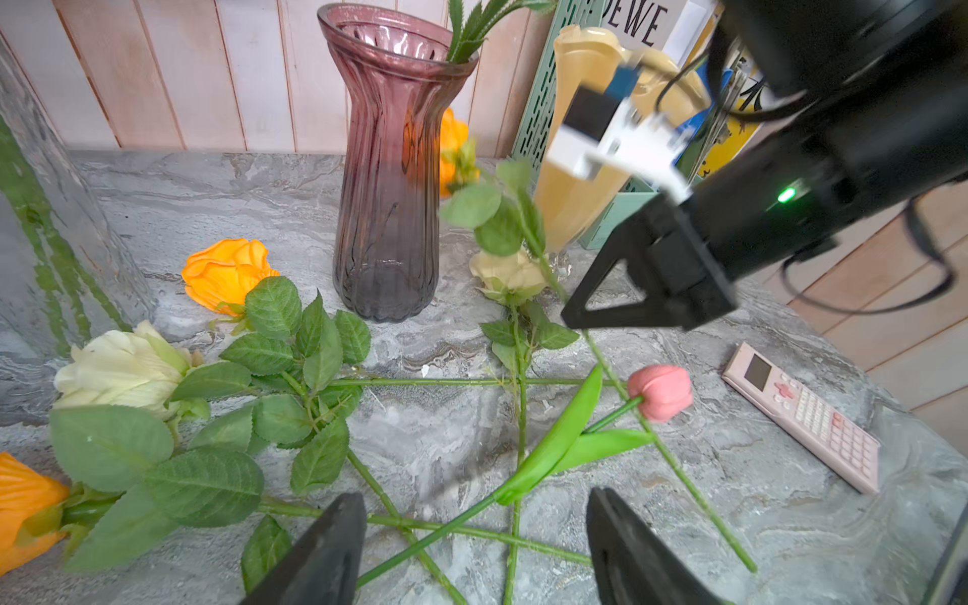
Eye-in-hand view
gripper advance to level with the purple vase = 20.8 cm
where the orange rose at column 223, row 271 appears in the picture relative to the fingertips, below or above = above
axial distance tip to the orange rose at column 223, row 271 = 18.7 cm
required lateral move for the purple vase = left
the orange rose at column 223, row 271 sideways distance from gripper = left by 19.7 cm
